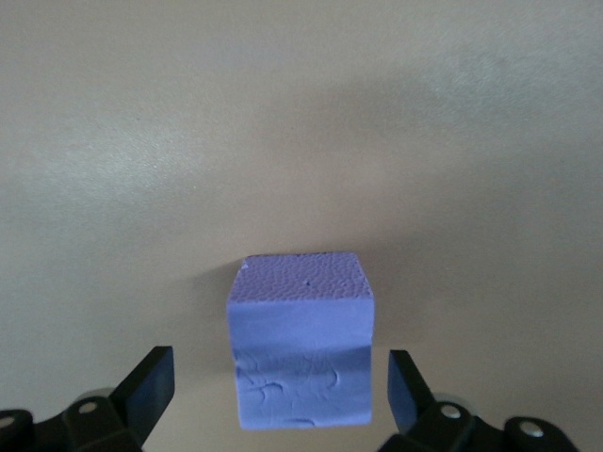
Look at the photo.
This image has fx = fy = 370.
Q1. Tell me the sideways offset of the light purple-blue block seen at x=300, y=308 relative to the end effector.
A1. Right 0.009 m

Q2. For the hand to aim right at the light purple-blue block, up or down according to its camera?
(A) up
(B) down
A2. (A)

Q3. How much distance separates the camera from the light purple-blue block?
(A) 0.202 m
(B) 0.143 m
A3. (B)

